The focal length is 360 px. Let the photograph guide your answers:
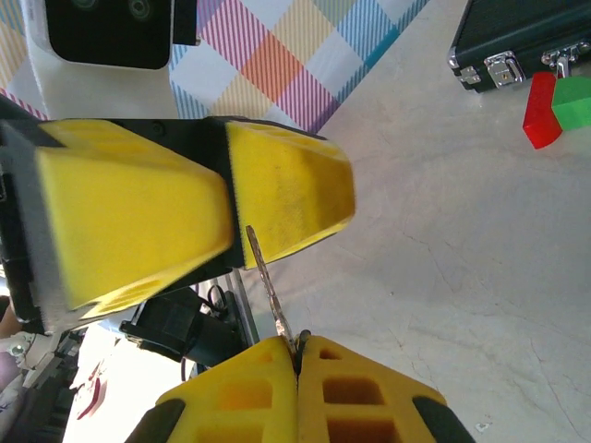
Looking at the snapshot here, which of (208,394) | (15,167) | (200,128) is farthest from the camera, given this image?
(200,128)

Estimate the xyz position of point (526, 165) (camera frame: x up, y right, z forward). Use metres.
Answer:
(0.052, 0.213, 0.325)

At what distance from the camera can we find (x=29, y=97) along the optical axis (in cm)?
54.2

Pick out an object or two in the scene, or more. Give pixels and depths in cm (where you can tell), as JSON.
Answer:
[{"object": "red block", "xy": [538, 115], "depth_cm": 30.7}, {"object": "key", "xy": [268, 286]}, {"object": "green block", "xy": [572, 97], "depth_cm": 29.1}]

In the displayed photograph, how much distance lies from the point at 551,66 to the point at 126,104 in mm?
370

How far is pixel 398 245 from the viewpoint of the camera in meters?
0.39

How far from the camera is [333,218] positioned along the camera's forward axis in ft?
0.35

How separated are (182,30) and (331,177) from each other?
0.311 ft

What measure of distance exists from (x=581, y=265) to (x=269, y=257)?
0.25 meters

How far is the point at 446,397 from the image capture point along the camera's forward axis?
27.5 cm

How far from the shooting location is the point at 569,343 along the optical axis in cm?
23.7

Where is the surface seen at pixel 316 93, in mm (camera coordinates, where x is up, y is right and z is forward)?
(255, 50, 715)

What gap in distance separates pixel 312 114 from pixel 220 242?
0.70m

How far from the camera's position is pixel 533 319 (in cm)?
25.9

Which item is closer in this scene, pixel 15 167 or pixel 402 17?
pixel 15 167

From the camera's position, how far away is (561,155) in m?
0.31

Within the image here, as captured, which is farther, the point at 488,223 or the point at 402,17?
the point at 402,17

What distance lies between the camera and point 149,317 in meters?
0.42
